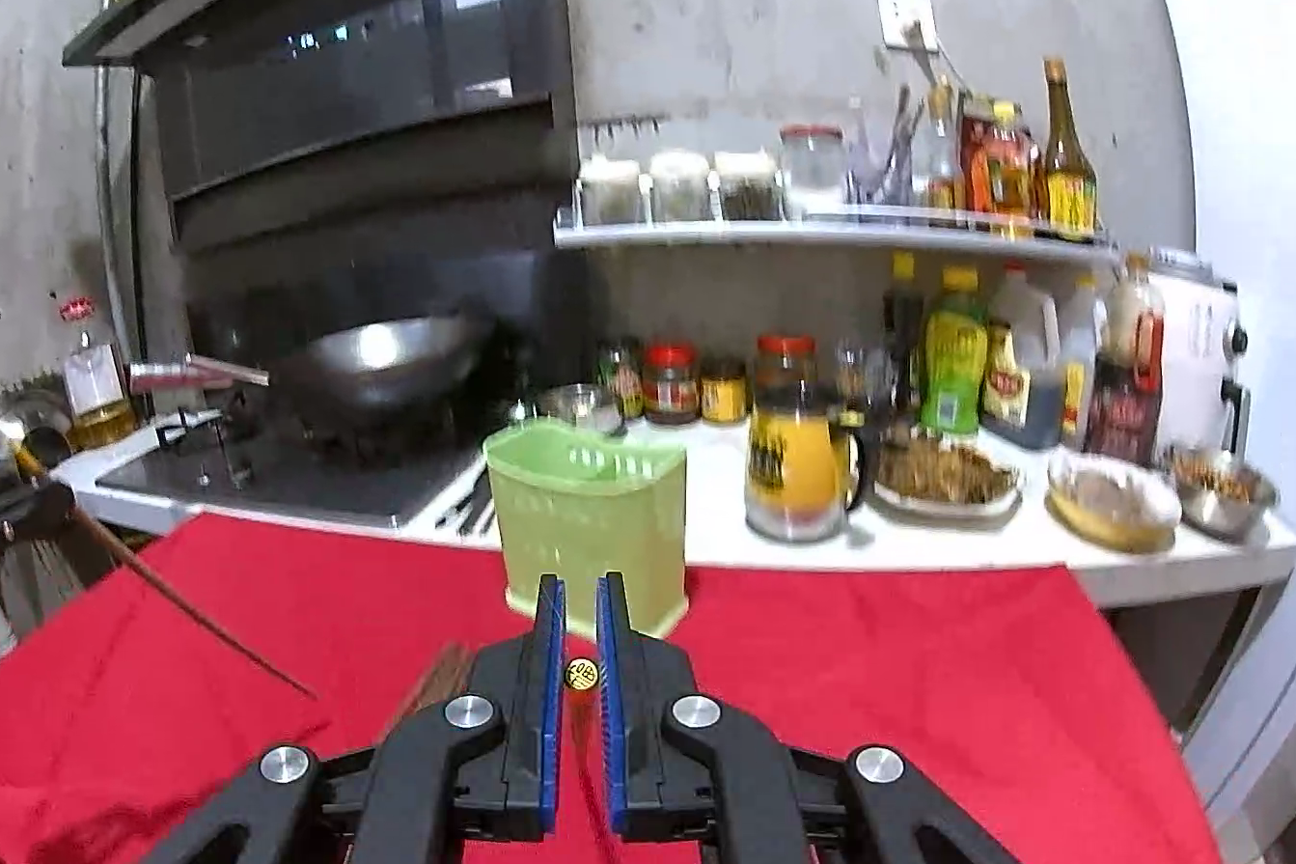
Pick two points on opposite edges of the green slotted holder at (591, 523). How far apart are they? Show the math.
Actual size ≈ 14.1 cm
Opposite edges: (498, 528), (685, 525)
Size in pixels = sqrt((685 - 498)^2 + (528 - 525)^2) = 187 px
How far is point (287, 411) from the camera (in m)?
1.057
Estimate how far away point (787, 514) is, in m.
0.518
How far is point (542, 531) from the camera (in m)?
0.425
